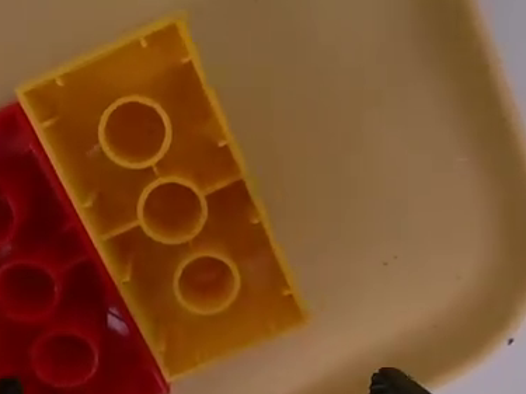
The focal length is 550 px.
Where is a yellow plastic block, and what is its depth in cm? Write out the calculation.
Location: (129, 122)
Edges: (98, 52), (236, 349)
Apparent size = √((236 − 98)² + (349 − 52)²) = 327 px
True size ≈ 6.4 cm
Depth = focal length × true size / apparent size = 550 × 6.4 / 327 = 10.8 cm
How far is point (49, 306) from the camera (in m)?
0.11
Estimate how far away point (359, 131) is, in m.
0.12
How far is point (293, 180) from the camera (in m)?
0.13
